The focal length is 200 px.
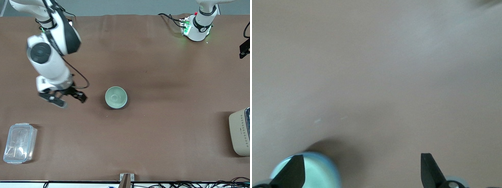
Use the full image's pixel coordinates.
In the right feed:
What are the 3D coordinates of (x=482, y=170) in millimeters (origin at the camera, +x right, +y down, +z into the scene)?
(224, 162, 423)

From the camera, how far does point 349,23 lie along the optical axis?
40.5 cm

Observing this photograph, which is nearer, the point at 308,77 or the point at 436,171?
the point at 436,171

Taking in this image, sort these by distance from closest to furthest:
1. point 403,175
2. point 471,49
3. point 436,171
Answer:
point 436,171
point 471,49
point 403,175

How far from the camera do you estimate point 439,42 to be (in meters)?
0.403

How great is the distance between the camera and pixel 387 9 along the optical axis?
401 millimetres

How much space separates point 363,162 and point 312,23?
1.031 ft

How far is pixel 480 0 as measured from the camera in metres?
0.392

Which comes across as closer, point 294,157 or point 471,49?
point 294,157

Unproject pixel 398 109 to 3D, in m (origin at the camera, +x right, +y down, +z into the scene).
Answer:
(0.046, 0.032, 0.418)

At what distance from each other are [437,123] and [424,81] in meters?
0.094

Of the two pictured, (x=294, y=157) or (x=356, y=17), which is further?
(x=356, y=17)

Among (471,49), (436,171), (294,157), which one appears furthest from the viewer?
(471,49)

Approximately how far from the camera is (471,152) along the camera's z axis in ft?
1.380

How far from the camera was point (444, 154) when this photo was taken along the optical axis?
42.3 centimetres

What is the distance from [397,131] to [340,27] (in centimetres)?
24.8

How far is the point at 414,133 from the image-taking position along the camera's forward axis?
1.383 feet

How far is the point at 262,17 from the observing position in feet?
1.341

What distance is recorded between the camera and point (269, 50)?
415mm

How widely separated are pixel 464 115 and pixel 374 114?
7.44 inches

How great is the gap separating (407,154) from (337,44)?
277mm

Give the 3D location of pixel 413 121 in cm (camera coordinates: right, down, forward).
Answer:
(7.7, 5.7, 41.9)

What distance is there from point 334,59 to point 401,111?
0.178 metres
